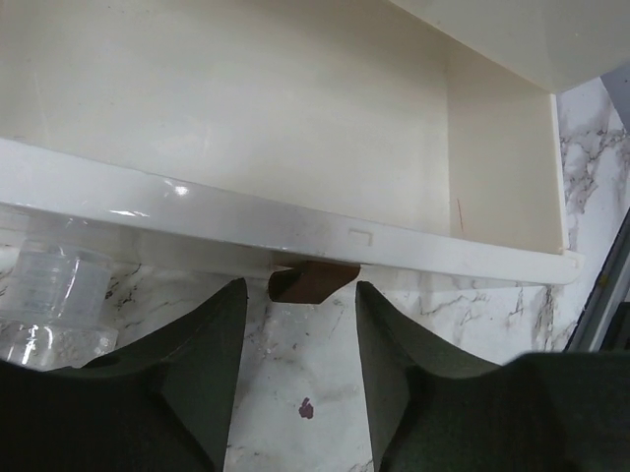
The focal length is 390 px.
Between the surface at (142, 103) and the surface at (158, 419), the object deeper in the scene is the surface at (142, 103).
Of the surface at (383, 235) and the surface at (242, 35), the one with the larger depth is the surface at (242, 35).
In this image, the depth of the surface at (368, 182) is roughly 0.217 metres.
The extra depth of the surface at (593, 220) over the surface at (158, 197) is 0.260 metres.
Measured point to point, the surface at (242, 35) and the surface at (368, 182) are 0.098 metres apart.
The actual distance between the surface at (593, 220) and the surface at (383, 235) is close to 0.325 metres.
